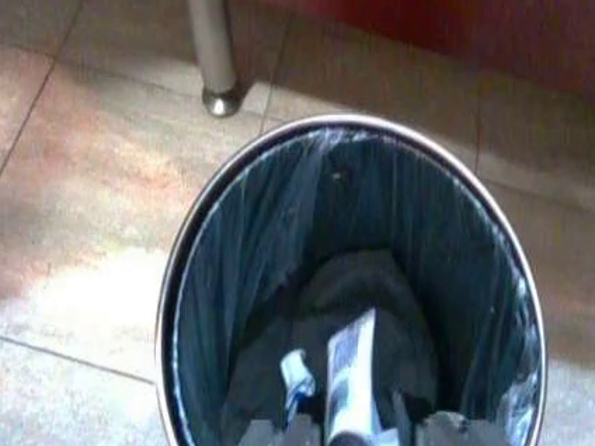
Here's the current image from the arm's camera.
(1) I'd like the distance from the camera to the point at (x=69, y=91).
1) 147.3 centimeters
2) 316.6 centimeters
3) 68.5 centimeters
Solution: 3)
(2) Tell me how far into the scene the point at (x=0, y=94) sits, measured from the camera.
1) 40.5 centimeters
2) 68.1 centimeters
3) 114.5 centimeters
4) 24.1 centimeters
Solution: 2)
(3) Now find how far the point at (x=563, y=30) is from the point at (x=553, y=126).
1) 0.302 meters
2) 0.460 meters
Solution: 1)
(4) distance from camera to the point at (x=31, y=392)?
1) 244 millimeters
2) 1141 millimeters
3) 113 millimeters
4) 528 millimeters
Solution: 4)
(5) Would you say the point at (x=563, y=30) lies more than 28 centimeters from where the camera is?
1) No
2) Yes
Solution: 2)
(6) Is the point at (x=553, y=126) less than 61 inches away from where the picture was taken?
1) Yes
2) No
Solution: 1)
